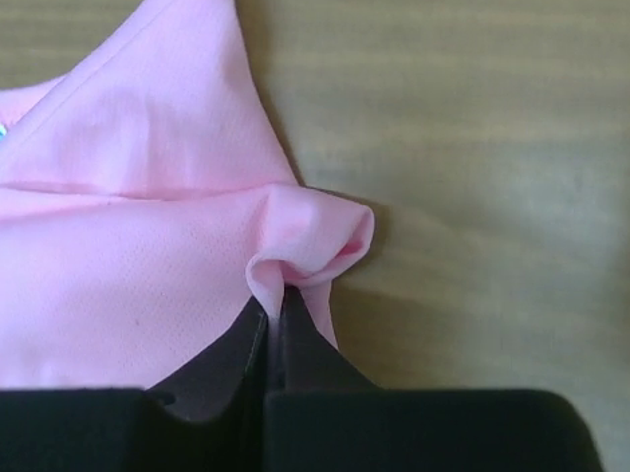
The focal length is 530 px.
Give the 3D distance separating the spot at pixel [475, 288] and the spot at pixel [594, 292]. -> 1.2 in
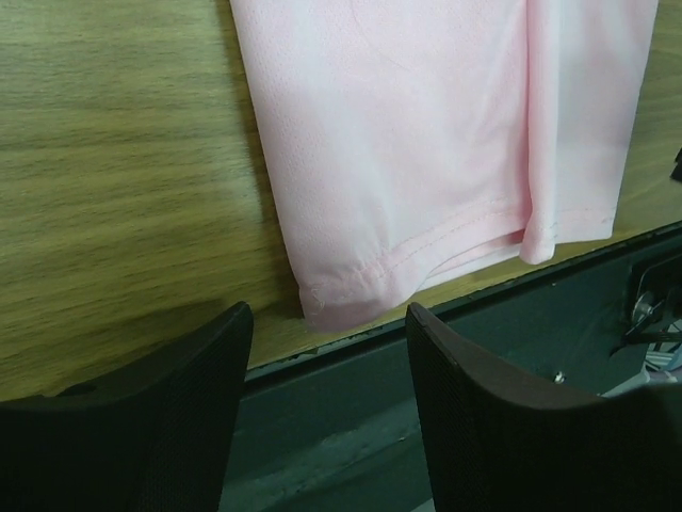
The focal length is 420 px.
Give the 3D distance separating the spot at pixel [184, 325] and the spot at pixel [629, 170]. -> 11.1 in
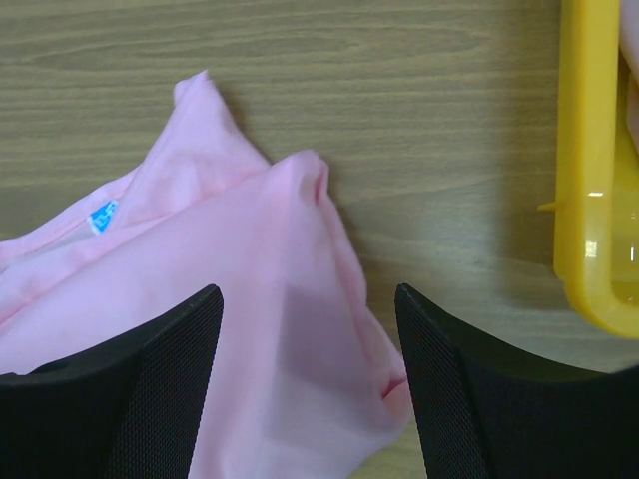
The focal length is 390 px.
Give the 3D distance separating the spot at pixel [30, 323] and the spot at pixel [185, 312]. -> 6.5 in
